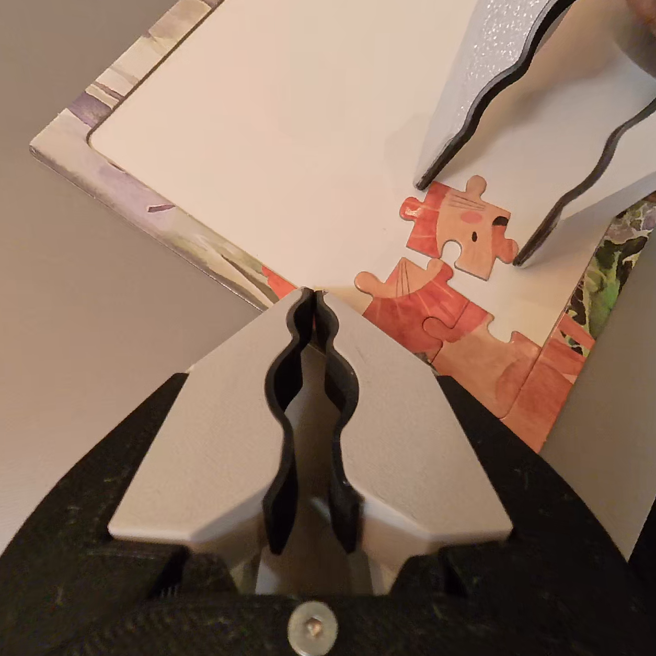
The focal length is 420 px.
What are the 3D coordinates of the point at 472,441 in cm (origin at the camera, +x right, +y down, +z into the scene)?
(2.8, 2.2, 8.1)

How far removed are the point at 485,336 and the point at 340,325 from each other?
0.233 ft

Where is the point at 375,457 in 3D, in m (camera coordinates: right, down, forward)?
(0.009, 0.024, 0.077)

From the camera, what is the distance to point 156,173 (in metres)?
0.163

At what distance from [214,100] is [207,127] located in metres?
0.013

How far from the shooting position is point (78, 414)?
0.452ft

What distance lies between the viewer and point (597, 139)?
0.188m

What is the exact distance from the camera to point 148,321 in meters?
0.148

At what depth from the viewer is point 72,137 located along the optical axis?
16.3cm

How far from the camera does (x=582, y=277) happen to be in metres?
0.170

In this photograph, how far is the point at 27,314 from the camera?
0.144 meters

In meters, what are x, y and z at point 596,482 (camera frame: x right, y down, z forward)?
(0.096, 0.056, 0.150)

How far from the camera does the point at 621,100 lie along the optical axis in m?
0.195

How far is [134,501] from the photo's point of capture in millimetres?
68
